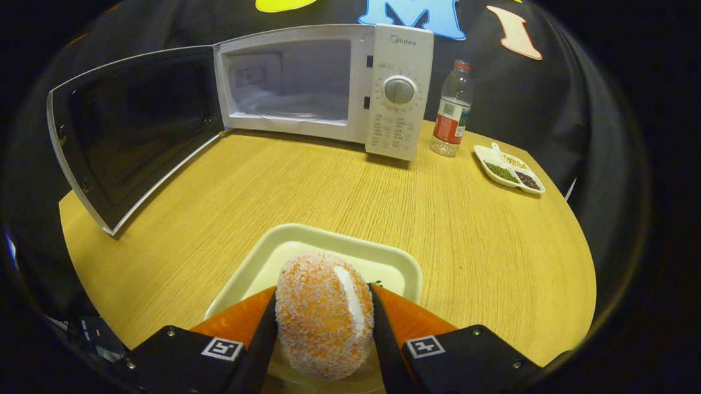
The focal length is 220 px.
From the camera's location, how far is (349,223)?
233mm

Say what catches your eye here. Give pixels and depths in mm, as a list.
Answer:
- microwave [321, 85]: 335 mm
- food [324, 313]: 93 mm
- table [429, 222]: 243 mm

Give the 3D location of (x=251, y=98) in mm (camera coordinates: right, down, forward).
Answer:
(-196, -234, 363)

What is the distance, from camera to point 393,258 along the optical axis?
0.608 ft

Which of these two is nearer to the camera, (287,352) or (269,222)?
(287,352)

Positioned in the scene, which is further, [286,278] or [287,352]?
[286,278]

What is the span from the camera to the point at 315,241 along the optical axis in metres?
0.199

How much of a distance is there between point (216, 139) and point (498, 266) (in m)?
0.540

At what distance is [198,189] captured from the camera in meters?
0.250

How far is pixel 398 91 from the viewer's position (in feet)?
0.814

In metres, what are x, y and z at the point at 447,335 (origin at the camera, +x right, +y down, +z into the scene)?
(0.044, 0.065, 0.066)

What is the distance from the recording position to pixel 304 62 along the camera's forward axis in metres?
0.300

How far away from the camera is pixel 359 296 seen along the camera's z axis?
0.345 ft

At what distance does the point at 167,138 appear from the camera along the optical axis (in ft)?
0.776

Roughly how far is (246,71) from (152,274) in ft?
1.401

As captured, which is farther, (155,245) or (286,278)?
(155,245)

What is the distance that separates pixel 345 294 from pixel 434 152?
0.380 meters

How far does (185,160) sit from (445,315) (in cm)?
43.7
